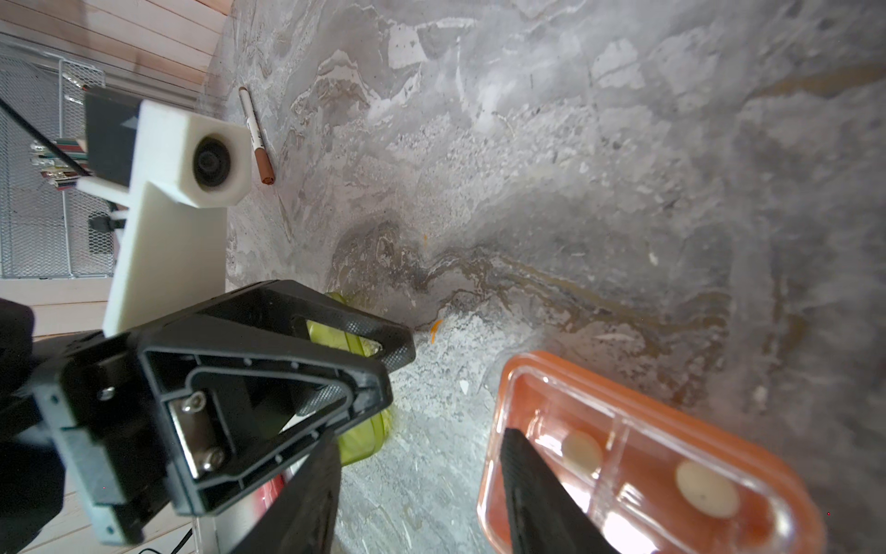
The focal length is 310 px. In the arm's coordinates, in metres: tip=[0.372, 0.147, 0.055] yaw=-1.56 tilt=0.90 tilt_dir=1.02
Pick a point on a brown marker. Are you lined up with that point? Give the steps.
Brown marker: at (266, 171)
Spot straight below the gripper: (505, 406)
Offset right in the picture: about -0.264 m
Offset up in the picture: about 0.135 m
Picture right, in the arm's axes = (cos(yaw), sin(yaw)) = (cos(-1.56), sin(-1.56)) = (0.011, -1.000)
Picture up, in the arm's axes = (-sin(yaw), cos(yaw)) = (1.000, 0.011)
Move = offset right * picture right + offset up * picture up = -0.264 * (0.011, -1.000) + 0.135 * (1.000, 0.011) = (0.132, 0.265) m
New position = tip + move = (0.372, 0.147) + (0.132, 0.265) = (0.504, 0.412) m
Distance to move = sqrt(0.132^2 + 0.265^2) = 0.296 m
Lined up (within 0.02 m)? 0.296 >= 0.02, so no
